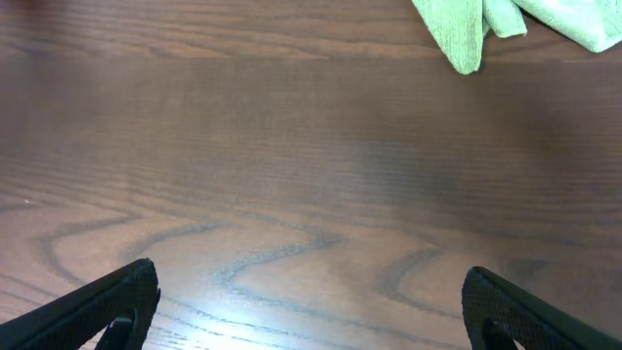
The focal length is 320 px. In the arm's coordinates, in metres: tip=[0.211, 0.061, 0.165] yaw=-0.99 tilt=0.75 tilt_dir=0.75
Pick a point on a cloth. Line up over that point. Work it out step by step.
Cloth: at (586, 19)
Spot straight below the gripper: (342, 280)
Gap right in the image: about 0.219 m
Gap up in the image: about 0.217 m
Image right, in the arm's axes = (cos(yaw), sin(yaw)) = (cos(-0.99), sin(-0.99)) = (0.549, -0.836)
Image up, in the arm's axes = (-sin(yaw), cos(yaw)) = (0.836, 0.549)
Move = gap right * image right + gap up * image up = 0.219 * (0.549, -0.836) + 0.217 * (0.836, 0.549) = (0.302, -0.064) m
Goal = tip + move = (0.211, 0.061) + (0.302, -0.064) = (0.513, -0.003) m
Distance to move = sqrt(0.302^2 + (-0.064)^2) = 0.309 m
Lined up already (within 0.02 m)? 0.309 >= 0.02, so no
